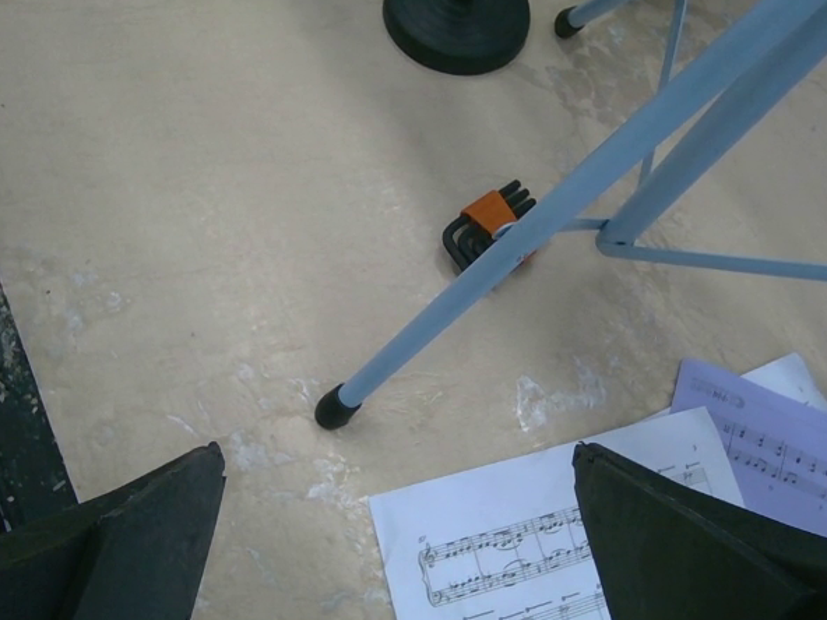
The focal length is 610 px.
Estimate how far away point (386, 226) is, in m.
0.388
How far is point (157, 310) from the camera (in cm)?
35.2
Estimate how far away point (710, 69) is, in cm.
18.5
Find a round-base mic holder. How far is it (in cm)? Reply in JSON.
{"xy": [456, 13], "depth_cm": 43.3}
